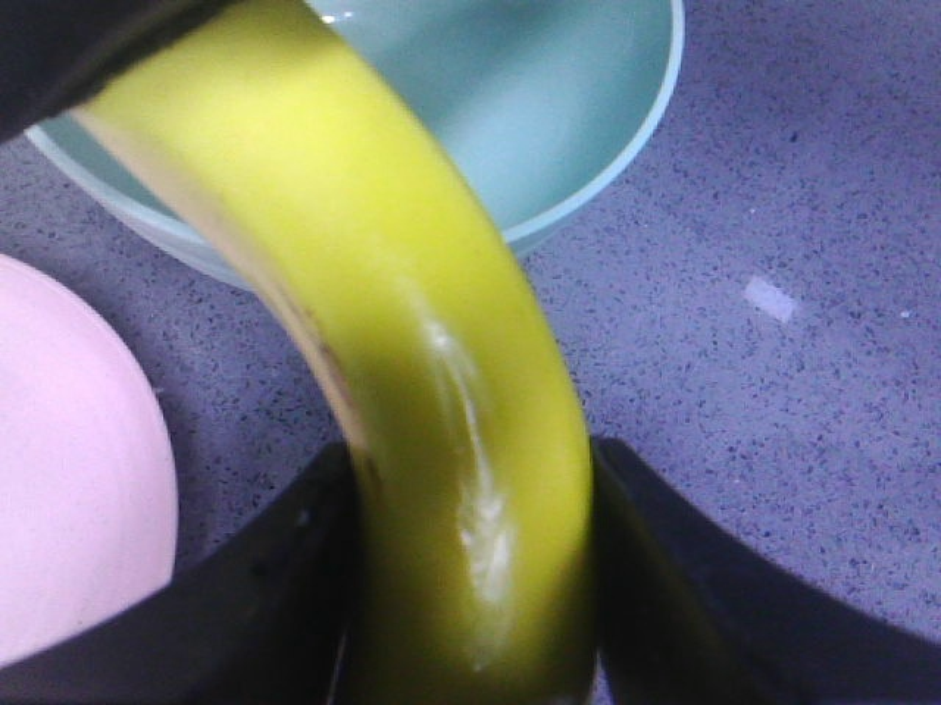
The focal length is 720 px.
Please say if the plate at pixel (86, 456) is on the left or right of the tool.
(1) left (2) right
1
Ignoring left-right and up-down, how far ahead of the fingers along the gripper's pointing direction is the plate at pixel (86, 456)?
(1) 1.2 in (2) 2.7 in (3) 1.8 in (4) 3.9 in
4
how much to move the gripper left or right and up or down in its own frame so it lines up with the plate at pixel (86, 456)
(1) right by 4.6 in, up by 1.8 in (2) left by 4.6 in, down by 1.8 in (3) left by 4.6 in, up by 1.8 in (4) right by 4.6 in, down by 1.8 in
2
